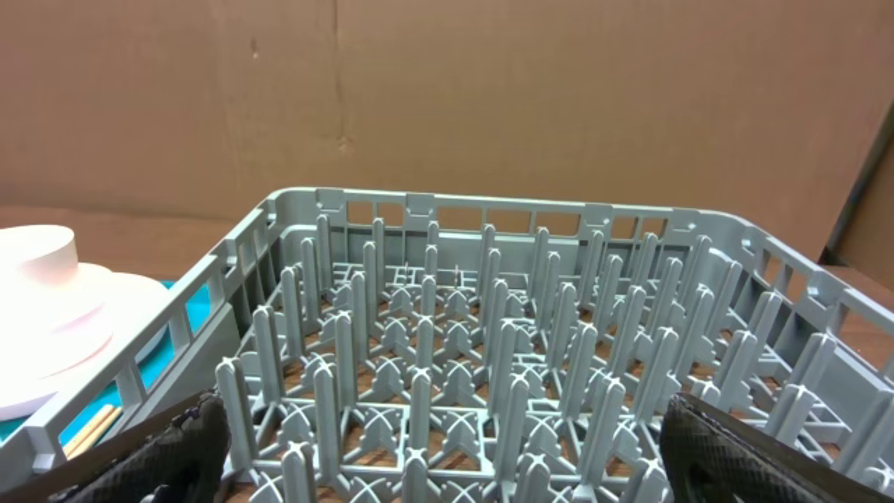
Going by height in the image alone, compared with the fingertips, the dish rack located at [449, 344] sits higher.
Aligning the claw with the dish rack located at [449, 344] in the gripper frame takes 0.003 metres right and 0.157 metres down.
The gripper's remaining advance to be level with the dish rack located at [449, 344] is 0.239 metres.
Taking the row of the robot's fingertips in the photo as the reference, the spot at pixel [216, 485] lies below it.
